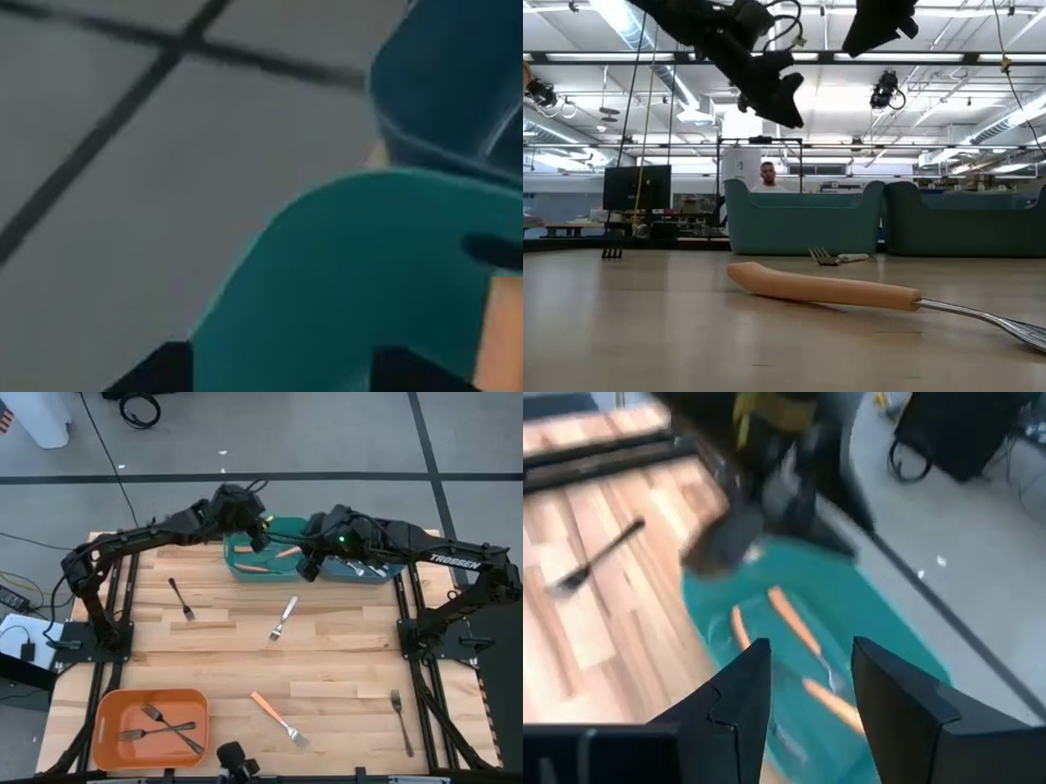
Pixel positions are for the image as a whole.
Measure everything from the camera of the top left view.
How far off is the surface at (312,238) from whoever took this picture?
29.3 cm.

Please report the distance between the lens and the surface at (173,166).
170.6 cm.

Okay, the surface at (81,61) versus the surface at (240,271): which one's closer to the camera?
The surface at (240,271).

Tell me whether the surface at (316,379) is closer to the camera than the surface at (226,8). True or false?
True.

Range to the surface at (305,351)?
31.9 cm.

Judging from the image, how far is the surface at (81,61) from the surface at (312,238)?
186.7 cm.

